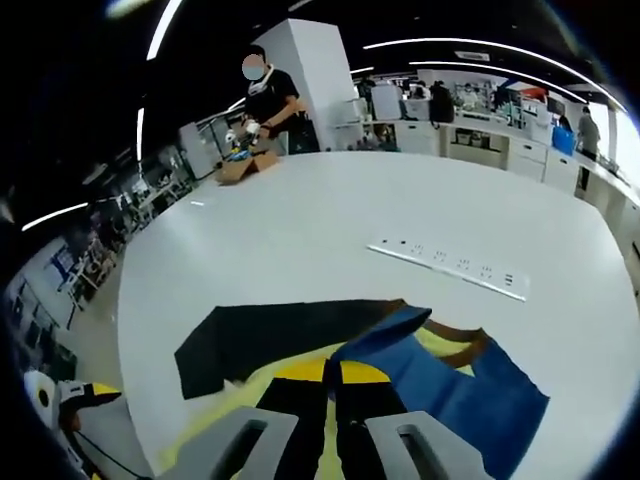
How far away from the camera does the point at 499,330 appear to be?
19.4 cm

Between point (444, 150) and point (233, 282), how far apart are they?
2.490m

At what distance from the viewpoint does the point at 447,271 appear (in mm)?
289

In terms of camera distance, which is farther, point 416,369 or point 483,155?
point 483,155

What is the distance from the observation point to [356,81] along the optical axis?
12.675 feet

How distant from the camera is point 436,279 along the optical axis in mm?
285

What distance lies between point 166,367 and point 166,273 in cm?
33.5

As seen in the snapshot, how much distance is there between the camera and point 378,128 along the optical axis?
2062 mm

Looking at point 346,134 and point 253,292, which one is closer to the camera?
point 253,292

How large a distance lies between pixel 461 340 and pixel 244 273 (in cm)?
38.5

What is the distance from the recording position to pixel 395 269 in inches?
12.57

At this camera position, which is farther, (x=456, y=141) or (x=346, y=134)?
(x=456, y=141)

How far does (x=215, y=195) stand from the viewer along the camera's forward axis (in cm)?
94.5

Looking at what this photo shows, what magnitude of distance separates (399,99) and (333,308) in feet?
6.998

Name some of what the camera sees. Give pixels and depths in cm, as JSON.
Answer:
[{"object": "blue sleeve", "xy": [455, 390], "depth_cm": 16.0}, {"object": "white power strip", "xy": [449, 268], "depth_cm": 29.1}, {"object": "person", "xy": [268, 95], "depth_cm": 98.1}, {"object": "black sleeve", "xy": [280, 334], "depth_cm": 27.6}, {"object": "brown collar", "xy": [461, 343], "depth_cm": 20.1}, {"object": "cardboard box", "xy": [245, 165], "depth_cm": 96.6}]

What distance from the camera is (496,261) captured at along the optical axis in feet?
0.894

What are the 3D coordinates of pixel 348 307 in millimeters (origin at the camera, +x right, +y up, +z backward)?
(28, -66, -287)

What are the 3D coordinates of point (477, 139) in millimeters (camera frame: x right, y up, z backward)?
(2799, 2259, -2746)
